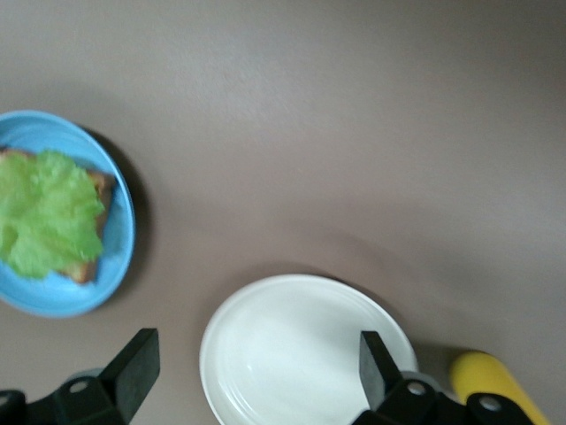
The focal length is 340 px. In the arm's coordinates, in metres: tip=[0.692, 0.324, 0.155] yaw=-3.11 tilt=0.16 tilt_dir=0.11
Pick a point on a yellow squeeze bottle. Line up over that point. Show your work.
Yellow squeeze bottle: at (488, 383)
Going straight down, the gripper lands at: (298, 257)
Gap right in the image ≈ 0.156 m
Gap up in the image ≈ -0.092 m
Image right, in the arm's axes = (cos(yaw), sin(yaw)) = (cos(-3.11), sin(-3.11)) = (-1.000, -0.032)
Image up, in the arm's axes = (-sin(yaw), cos(yaw)) = (0.032, -1.000)
Move = gap right * image right + gap up * image up = 0.156 * (-1.000, -0.032) + (-0.092) * (0.032, -1.000) = (-0.159, 0.087) m
Target = tip + move = (0.692, 0.324) + (-0.159, 0.087) = (0.533, 0.411) m
Length of the move = sqrt((-0.159)^2 + 0.087^2) = 0.181 m
Lined up already (within 0.02 m)? 0.181 >= 0.02, so no
